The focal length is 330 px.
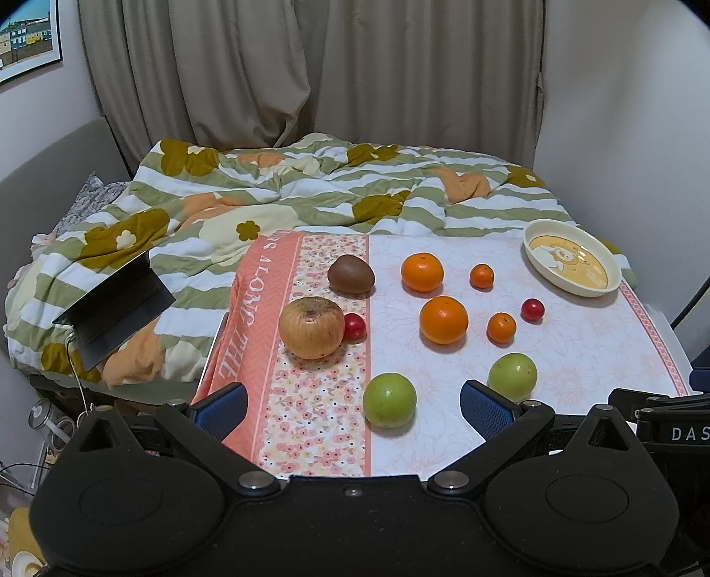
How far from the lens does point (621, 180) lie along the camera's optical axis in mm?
785

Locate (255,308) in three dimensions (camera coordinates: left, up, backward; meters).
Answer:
(0.131, 0.002, -0.427)

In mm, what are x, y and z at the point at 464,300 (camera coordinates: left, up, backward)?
(-149, 12, -432)

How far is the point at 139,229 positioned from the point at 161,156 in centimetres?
33.5

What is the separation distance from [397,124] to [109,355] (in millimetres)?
1484

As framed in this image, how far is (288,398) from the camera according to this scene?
0.336 meters

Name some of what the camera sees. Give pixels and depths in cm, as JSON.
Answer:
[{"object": "round pale-green fruit", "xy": [389, 401], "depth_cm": 28.7}, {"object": "desk", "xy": [577, 355], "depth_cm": 36.1}, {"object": "green-striped flowered quilt", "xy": [310, 187], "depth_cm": 100.8}]

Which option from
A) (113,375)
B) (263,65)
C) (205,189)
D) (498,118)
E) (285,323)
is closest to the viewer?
(285,323)

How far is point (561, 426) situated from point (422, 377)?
270 millimetres

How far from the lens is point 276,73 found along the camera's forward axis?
108.9 centimetres

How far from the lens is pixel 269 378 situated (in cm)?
35.3

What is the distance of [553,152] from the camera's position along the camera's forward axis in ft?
3.811

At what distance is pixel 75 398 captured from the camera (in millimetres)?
708

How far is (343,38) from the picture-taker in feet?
3.465

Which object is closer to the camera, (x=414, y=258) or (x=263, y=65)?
(x=414, y=258)

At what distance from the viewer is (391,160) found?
3.957 ft

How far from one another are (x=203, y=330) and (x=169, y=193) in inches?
24.92

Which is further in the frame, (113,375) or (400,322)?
(113,375)
